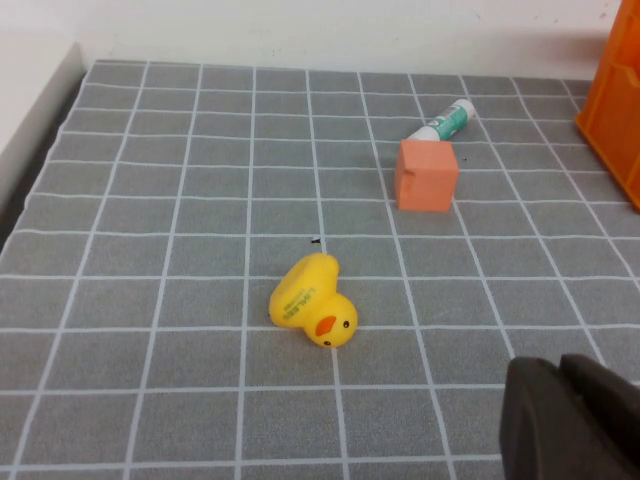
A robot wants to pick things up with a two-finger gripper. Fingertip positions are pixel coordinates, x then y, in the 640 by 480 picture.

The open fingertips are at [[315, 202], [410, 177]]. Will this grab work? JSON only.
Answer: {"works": false, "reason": "finger_hits_object"}

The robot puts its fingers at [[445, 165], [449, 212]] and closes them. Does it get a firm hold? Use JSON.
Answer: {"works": true}

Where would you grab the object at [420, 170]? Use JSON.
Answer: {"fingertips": [[382, 184], [463, 187]]}

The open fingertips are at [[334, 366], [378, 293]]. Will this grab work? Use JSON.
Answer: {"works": false, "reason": "slips"}

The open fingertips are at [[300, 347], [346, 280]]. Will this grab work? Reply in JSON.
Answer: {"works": true}

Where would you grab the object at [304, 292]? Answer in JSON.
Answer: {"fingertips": [[289, 344], [341, 277]]}

